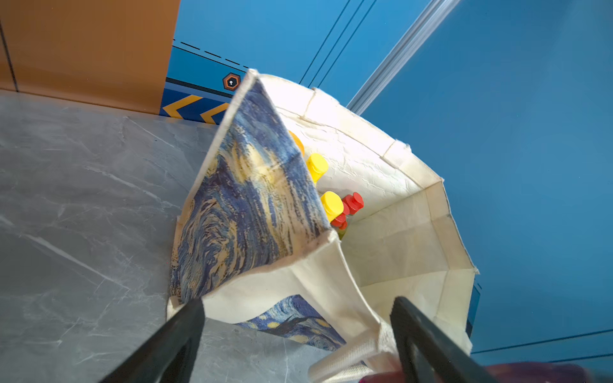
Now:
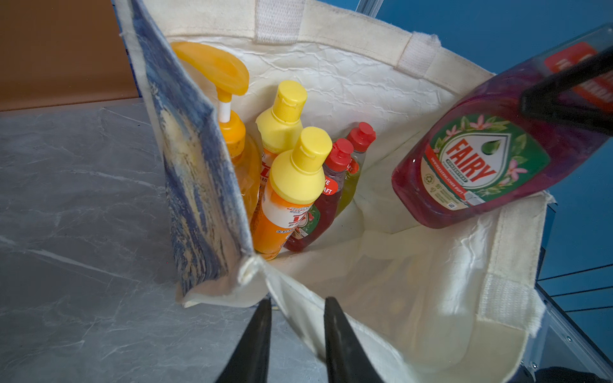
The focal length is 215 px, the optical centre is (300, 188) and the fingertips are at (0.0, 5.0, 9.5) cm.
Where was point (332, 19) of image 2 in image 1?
[350, 119]
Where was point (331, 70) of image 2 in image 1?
[340, 147]
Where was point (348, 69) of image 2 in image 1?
[351, 150]
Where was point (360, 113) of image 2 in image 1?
[352, 181]
